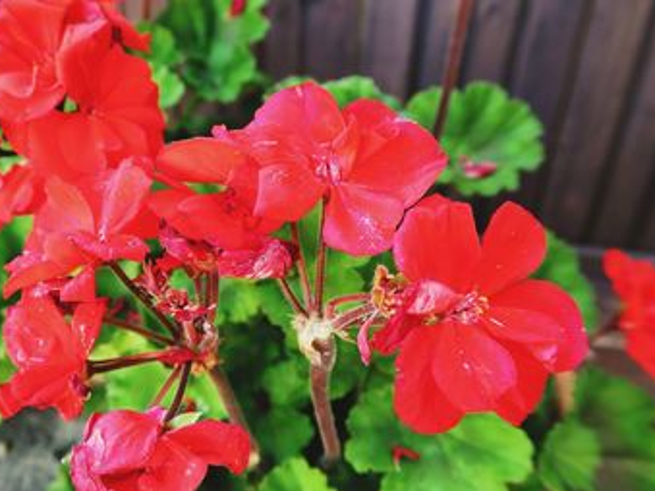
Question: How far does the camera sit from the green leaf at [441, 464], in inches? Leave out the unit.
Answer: 15.5

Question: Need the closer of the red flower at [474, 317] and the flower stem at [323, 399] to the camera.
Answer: red flower

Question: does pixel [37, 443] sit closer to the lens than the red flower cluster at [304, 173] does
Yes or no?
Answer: no

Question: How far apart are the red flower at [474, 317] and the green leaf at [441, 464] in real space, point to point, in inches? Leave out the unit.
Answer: 4.6

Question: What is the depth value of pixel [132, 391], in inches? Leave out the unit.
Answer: 16.4

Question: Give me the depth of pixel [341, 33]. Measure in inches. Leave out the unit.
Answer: 21.9

